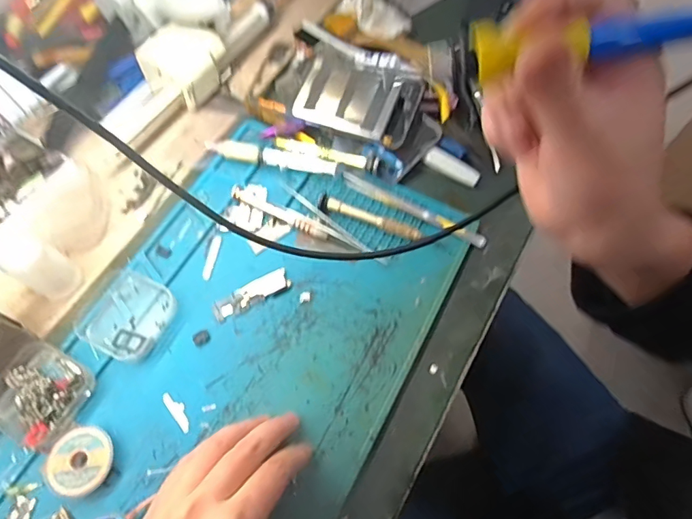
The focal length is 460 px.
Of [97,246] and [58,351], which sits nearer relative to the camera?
[58,351]

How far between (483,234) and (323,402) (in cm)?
19.1

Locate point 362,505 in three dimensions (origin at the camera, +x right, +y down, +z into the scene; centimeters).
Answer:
(1.1, 16.8, 31.0)

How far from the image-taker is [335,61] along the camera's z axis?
447mm

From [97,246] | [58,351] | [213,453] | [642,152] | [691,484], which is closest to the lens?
[642,152]

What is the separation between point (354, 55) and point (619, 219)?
1.092 feet

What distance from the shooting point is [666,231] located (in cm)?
23.0

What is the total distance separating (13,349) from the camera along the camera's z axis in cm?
33.6

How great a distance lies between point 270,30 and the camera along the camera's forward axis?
493 mm

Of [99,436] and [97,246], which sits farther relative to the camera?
[97,246]

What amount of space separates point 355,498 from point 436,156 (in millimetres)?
289

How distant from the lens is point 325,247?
0.39 meters

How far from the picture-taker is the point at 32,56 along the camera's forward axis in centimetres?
46.9

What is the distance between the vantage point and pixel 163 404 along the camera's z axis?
13.42 inches

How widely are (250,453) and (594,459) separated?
1.317 ft

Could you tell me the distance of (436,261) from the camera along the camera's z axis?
15.02 inches

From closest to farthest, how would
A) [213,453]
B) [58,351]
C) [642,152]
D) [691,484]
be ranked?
[642,152] → [213,453] → [691,484] → [58,351]

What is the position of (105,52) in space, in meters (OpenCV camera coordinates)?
(-0.246, -0.211, 0.466)

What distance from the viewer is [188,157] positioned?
0.44m

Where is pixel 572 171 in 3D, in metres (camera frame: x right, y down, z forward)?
(0.102, -0.039, 0.205)

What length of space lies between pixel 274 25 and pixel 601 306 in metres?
0.42

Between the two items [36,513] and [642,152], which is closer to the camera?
[642,152]

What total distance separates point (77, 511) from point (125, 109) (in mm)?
365
